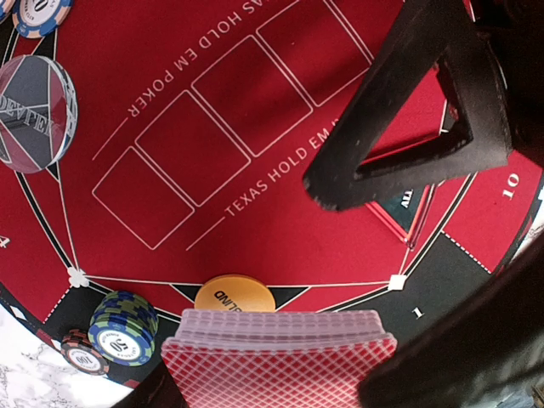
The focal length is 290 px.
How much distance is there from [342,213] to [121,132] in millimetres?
119

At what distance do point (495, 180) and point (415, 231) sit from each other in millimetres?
76

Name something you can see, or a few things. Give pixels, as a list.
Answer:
- clear dealer disc [34,110]

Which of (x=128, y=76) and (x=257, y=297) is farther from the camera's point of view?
(x=257, y=297)

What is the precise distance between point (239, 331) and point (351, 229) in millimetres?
98

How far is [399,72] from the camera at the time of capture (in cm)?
6.7

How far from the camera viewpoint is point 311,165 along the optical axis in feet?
0.269

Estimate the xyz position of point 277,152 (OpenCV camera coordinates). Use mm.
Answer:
(0, -27, 133)

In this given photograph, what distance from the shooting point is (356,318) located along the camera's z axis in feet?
0.264

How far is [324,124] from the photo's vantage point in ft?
0.426

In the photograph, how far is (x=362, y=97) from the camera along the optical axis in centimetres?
7.0

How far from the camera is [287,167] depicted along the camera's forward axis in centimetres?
13.6

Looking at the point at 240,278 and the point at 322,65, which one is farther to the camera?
the point at 240,278

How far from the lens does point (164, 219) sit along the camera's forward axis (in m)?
0.139

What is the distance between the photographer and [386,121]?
0.074 metres

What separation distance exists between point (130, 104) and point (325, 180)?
0.314ft

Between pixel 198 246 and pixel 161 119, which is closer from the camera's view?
pixel 161 119

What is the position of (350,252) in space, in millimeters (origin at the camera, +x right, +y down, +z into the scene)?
(42, 25, 161)
